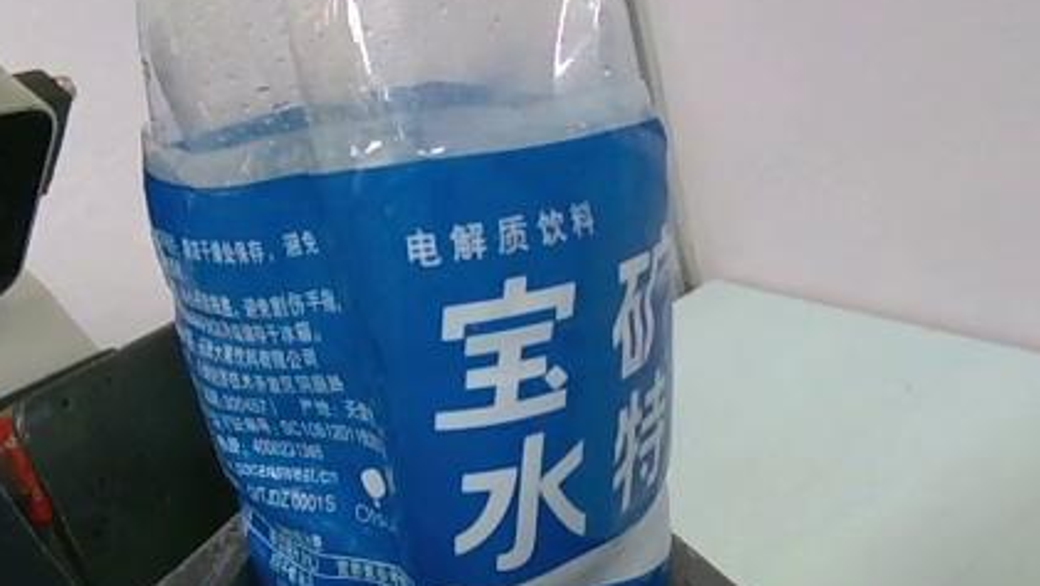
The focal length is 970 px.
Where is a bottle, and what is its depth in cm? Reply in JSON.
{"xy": [406, 139], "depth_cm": 8.0}
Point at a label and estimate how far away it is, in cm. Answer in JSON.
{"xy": [428, 344], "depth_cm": 8.4}
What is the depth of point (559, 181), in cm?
8.1
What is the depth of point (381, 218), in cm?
8.0
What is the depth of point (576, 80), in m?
0.083
